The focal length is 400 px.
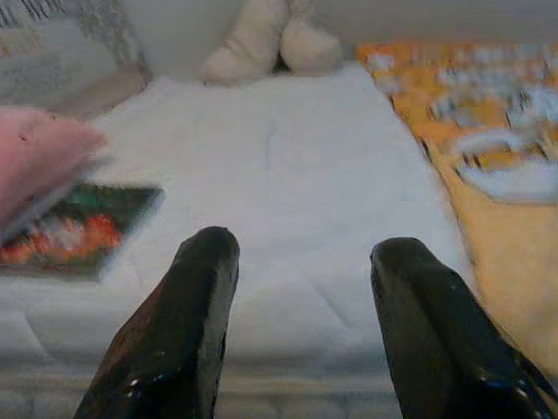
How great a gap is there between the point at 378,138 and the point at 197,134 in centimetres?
37.5

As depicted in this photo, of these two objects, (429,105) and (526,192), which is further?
(429,105)

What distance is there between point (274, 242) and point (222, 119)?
1.796ft

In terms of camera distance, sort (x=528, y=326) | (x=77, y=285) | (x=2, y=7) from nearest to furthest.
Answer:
(x=528, y=326), (x=77, y=285), (x=2, y=7)

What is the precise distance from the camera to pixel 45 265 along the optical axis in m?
0.47

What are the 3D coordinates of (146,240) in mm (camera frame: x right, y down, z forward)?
(-166, 40, 502)

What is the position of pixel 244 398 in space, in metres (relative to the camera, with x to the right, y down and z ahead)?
(-0.036, 0.196, 0.412)

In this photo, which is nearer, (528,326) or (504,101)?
(528,326)

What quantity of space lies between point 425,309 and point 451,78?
107.0cm

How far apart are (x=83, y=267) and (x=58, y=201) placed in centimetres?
17.5

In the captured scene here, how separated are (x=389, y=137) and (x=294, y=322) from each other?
439 mm

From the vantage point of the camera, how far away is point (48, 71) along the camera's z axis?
3.283 feet

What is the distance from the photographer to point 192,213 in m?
0.56

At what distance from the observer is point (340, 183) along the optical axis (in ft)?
1.92

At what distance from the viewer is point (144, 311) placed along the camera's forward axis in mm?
70

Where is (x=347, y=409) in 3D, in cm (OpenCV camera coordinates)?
(6.9, 20.2, 40.4)

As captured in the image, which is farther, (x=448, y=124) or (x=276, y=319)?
(x=448, y=124)

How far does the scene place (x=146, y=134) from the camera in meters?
0.89

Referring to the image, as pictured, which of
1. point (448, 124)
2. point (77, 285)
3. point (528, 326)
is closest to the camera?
point (528, 326)

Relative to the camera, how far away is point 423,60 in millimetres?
1241

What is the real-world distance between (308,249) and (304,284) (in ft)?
0.16

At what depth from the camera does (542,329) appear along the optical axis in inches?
14.49

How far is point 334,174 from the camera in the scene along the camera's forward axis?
0.62 meters
